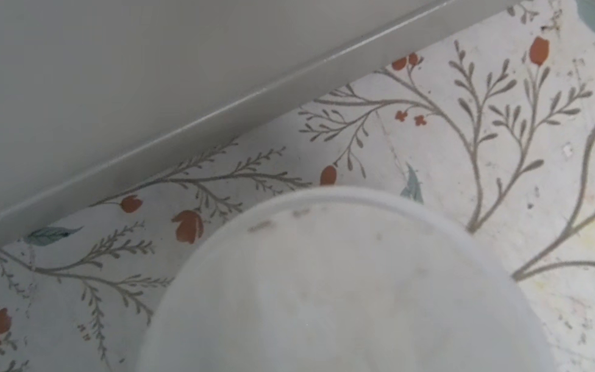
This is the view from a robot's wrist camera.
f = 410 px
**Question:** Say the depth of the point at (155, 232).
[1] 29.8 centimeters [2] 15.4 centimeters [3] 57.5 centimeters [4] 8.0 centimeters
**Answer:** 2

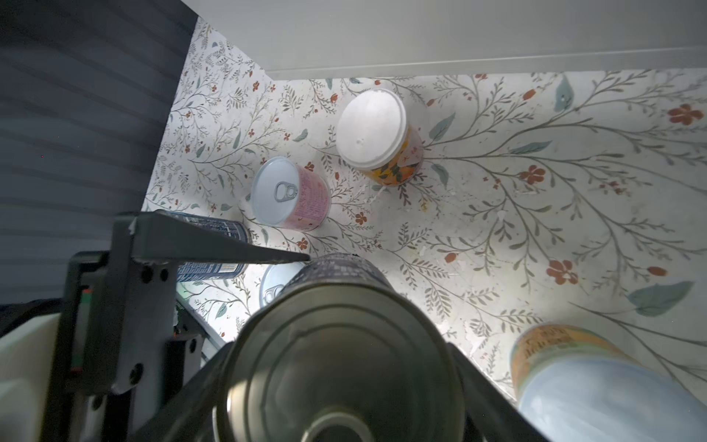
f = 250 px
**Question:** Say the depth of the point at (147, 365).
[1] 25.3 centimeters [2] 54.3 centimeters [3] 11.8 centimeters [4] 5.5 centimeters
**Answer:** 3

